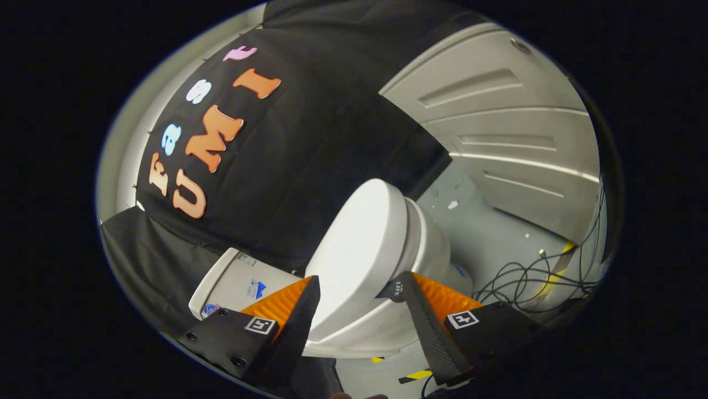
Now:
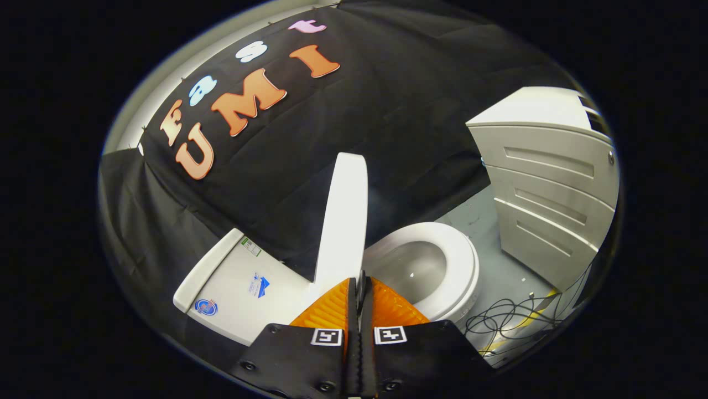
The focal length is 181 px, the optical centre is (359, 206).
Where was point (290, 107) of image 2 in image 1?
[250, 131]
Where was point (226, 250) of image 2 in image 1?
[224, 266]
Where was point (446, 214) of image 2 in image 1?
[432, 184]
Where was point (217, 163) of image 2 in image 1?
[209, 199]
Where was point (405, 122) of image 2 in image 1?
[358, 111]
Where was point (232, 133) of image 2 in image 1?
[211, 169]
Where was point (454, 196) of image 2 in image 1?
[436, 166]
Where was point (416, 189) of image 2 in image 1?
[394, 170]
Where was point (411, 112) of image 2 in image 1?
[360, 99]
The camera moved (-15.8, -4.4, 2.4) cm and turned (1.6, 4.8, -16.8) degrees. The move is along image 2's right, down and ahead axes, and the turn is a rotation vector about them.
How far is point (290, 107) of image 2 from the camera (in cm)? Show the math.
Match in image 1: (250, 131)
Lens distortion: too large to triangulate
Depth ≈ 74.1 cm
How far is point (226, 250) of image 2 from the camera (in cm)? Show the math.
Match in image 1: (224, 266)
Lens distortion: too large to triangulate
Depth ≈ 37.9 cm
